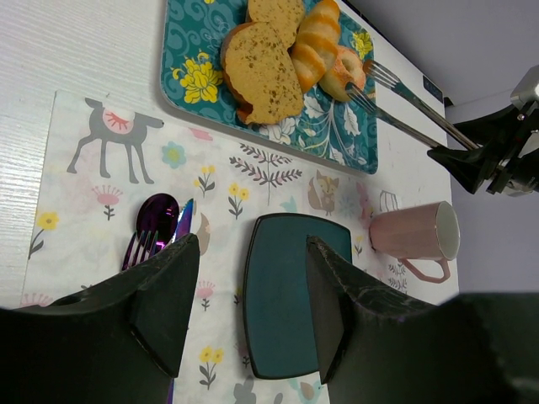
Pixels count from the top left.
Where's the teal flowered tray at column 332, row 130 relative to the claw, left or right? Right
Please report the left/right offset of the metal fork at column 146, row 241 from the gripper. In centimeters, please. Left: 9.6cm
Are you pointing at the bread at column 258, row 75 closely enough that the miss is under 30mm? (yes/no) No
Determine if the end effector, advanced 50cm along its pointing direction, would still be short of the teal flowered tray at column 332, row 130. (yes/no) No
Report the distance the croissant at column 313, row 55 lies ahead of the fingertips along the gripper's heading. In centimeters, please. 33.4cm
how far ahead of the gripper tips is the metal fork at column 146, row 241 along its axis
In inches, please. 2.9in
